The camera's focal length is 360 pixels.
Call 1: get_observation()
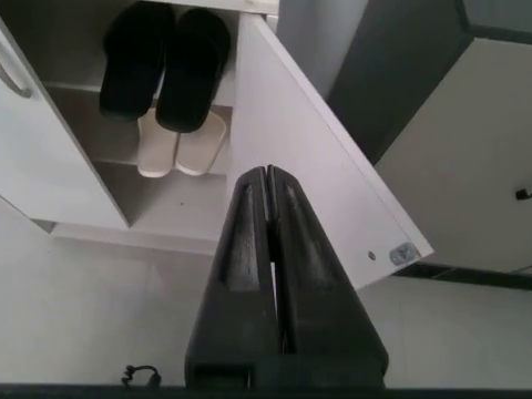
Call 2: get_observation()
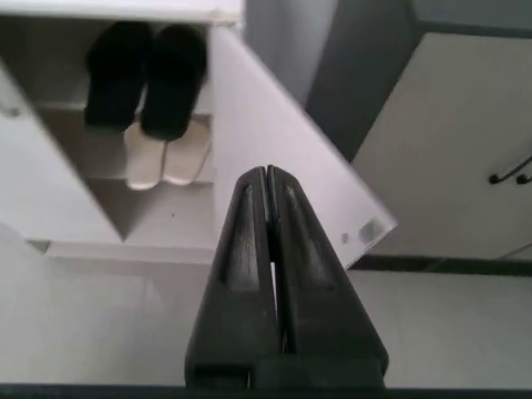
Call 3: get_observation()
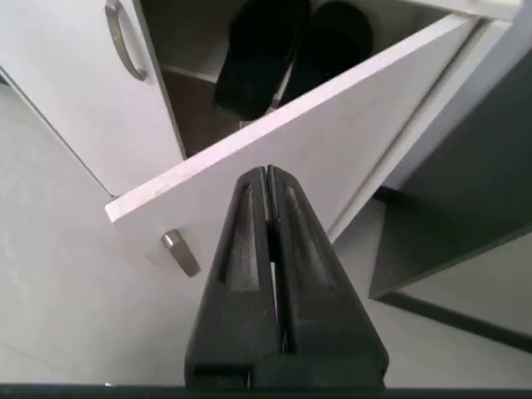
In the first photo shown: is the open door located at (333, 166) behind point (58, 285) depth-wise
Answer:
nope
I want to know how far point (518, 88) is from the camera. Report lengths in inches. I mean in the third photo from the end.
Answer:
Roughly 17 inches from the viewpoint.
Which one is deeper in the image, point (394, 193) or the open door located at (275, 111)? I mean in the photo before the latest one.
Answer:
Point (394, 193).
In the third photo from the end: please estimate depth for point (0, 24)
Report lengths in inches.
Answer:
About 15 inches from the camera.
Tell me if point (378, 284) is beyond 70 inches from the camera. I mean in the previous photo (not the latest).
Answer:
nope
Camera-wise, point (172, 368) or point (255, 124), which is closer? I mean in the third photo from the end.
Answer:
The closer one is point (255, 124).
